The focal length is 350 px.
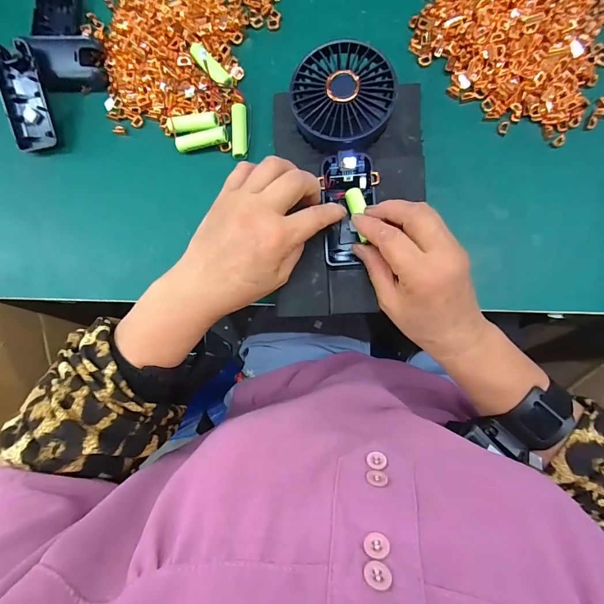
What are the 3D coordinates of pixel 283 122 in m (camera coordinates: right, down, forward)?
(-0.018, -0.172, 0.334)

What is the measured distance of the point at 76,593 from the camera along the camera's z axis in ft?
0.524

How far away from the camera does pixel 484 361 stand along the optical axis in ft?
0.843

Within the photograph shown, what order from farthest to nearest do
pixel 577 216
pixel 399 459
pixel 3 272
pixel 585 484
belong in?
pixel 3 272
pixel 577 216
pixel 585 484
pixel 399 459

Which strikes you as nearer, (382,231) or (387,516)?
(387,516)

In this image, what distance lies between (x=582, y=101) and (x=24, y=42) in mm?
519

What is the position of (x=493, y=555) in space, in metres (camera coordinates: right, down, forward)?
(0.092, 0.122, 0.167)

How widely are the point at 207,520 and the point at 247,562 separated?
29mm

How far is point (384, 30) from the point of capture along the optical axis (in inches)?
13.24

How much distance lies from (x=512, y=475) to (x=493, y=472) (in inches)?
0.43

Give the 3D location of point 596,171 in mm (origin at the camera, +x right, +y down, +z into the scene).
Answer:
(266, -118, 313)

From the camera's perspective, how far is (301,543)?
0.173 m

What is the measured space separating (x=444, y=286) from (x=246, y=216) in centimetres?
14.2

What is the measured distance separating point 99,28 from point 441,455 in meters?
0.502

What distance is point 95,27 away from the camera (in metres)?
0.357

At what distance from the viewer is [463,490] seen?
0.651 ft

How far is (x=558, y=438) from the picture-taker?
0.823 feet

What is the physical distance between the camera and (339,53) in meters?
0.290

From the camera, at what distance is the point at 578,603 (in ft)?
0.490

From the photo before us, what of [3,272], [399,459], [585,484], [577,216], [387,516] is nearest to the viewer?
[387,516]

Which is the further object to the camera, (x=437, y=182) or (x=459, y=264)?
(x=437, y=182)

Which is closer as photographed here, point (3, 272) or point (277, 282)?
point (277, 282)

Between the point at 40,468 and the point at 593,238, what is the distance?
0.484m
